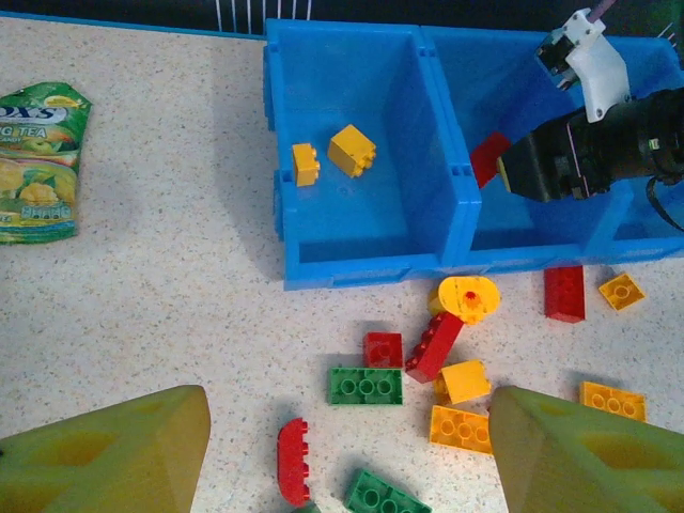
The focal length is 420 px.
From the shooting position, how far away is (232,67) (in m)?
0.497

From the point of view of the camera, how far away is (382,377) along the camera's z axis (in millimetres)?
373

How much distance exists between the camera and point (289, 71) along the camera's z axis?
1.399 ft

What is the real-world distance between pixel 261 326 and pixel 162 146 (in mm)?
222

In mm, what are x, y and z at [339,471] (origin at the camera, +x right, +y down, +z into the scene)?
(-2, 183, 350)

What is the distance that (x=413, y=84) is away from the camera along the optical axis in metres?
0.415

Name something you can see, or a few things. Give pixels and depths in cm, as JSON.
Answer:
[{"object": "legos", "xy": [368, 385], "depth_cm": 36.7}, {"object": "table", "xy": [160, 310], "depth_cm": 37.7}, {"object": "packet", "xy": [36, 160], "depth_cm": 38.2}]

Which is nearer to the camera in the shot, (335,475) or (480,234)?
(335,475)

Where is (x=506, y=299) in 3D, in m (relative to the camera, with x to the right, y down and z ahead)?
(0.174, 0.046, 0.439)

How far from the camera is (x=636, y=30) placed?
1.894 ft

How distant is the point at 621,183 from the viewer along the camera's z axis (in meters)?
0.374

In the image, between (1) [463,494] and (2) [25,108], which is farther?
(2) [25,108]

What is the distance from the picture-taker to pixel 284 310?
0.396 m

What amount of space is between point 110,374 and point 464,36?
18.11 inches

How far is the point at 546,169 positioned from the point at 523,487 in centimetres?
31.6

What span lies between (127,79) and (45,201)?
0.177 metres

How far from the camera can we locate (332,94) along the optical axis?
466 mm

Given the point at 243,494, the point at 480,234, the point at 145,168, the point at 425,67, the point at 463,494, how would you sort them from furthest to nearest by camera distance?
the point at 480,234 > the point at 145,168 > the point at 425,67 > the point at 463,494 > the point at 243,494
